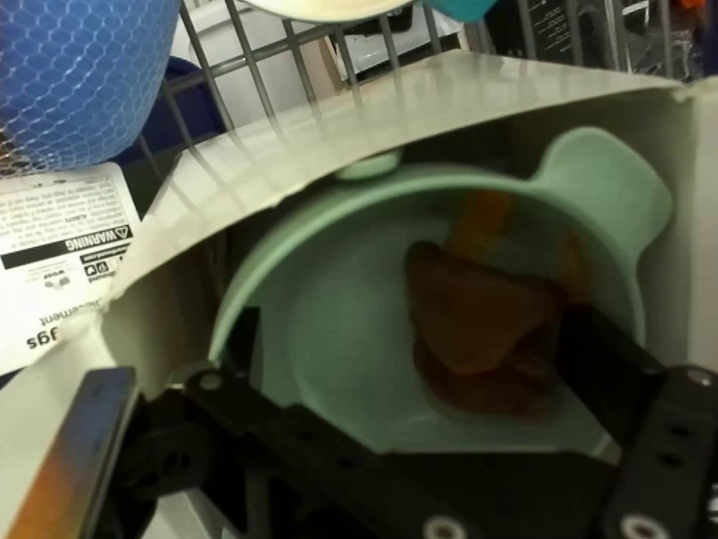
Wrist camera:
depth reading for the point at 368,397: 19.5 centimetres
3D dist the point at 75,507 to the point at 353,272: 12.1 centimetres
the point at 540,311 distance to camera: 16.4 centimetres
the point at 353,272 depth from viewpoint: 18.6 centimetres
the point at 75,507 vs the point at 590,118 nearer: the point at 75,507
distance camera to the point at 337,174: 13.3 centimetres
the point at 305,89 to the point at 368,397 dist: 14.0 centimetres
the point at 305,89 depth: 24.7 centimetres
